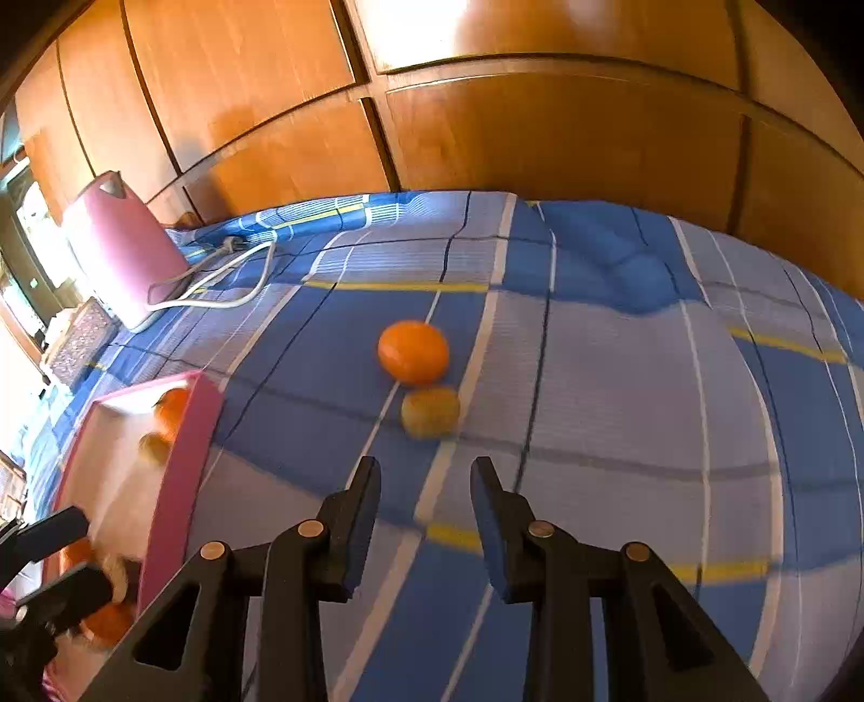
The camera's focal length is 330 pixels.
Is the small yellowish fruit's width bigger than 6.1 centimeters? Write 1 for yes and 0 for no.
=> 0
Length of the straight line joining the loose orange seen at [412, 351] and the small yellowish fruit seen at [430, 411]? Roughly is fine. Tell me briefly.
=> approx 4 centimeters
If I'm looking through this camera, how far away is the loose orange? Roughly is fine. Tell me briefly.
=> Around 17 centimeters.
